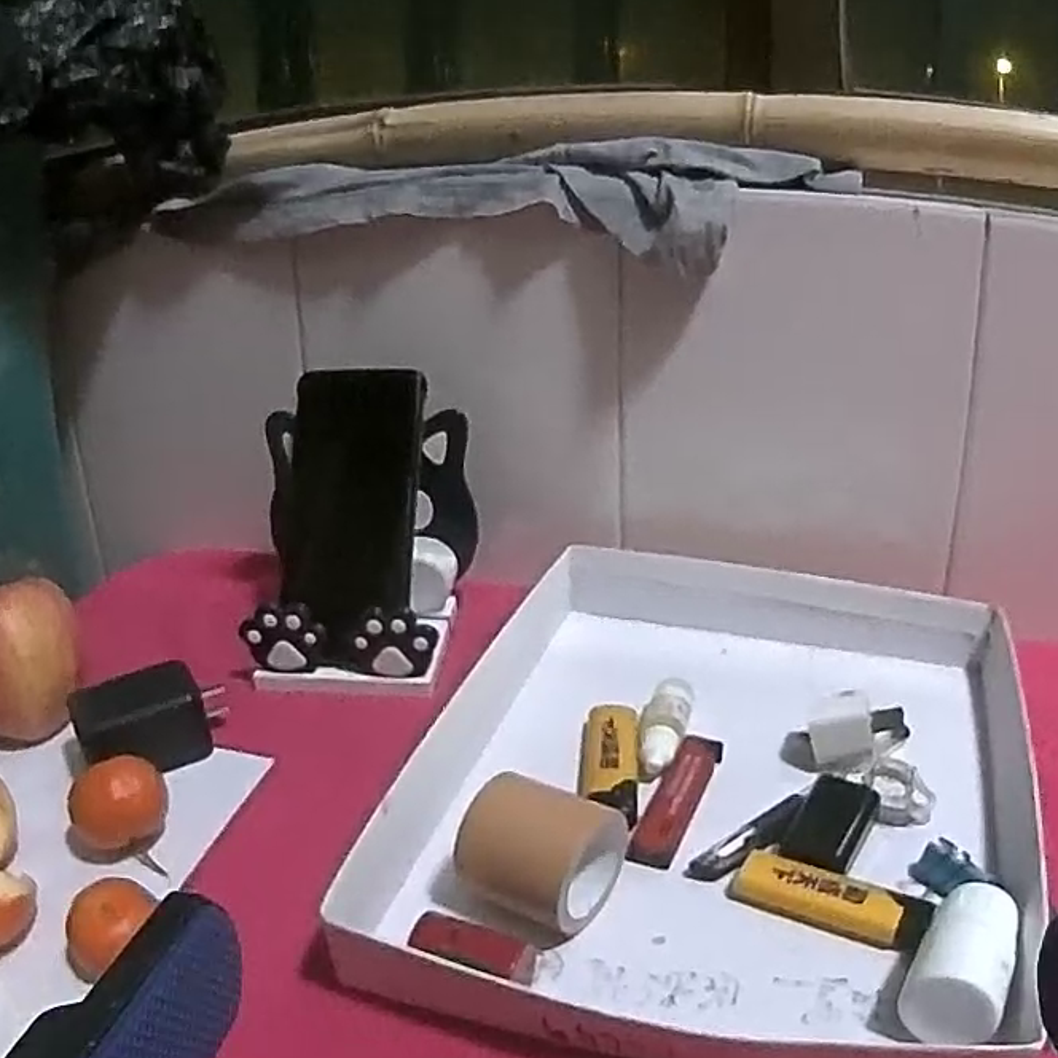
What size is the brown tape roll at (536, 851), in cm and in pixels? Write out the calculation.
Physical span ≈ 5.0 cm
Opposite edges: (510, 911), (567, 791)
Span in pixels = √((567 - 510)² + (911 - 791)²) = 133 px
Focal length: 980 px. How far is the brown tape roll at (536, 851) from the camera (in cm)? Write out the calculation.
Depth = focal length × physical span / span in pixels = 980 × 5.0 / 133 = 36.8 cm
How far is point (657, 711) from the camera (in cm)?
46.5
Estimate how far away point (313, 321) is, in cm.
54.6
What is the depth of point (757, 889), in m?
0.379
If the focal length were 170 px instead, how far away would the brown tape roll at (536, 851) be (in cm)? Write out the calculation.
Depth = focal length × physical span / span in pixels = 170 × 5.0 / 133 = 6.4 cm
